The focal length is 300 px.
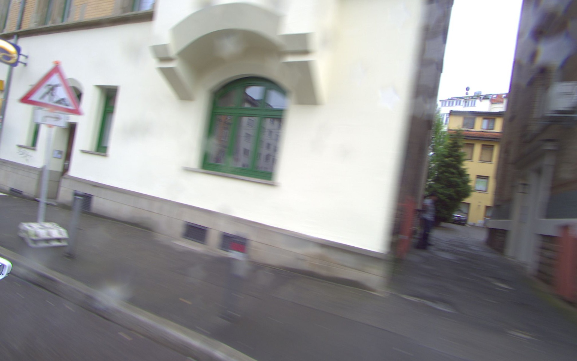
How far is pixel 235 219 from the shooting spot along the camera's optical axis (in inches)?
222

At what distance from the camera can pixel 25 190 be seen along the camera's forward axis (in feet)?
29.3

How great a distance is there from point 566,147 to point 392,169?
512 centimetres

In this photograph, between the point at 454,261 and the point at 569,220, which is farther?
the point at 454,261

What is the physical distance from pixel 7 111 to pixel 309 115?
11.1 m

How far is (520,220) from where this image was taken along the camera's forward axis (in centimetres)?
966

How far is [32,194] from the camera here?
28.7 ft

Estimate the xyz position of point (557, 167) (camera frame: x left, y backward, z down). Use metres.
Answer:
(-6.26, -6.94, -0.48)

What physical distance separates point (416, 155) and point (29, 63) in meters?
12.4

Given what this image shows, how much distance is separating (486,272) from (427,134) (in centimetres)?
573

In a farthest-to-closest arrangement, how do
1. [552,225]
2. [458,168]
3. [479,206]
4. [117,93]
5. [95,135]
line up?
[479,206]
[458,168]
[95,135]
[117,93]
[552,225]

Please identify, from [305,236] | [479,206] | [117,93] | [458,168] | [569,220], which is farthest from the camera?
[479,206]

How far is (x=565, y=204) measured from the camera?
618 cm

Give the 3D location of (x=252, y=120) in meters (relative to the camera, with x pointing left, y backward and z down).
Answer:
(0.82, -6.51, -1.45)

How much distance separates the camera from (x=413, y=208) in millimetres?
7300

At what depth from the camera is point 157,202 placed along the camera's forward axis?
6470 mm

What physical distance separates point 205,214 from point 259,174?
1316 mm

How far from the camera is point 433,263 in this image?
6931 mm

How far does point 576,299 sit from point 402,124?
413 centimetres

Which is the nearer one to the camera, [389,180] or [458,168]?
[389,180]

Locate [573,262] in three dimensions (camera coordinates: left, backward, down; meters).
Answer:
(-4.93, -5.14, 1.24)

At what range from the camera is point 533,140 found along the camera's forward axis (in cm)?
917

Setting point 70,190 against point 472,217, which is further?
point 472,217
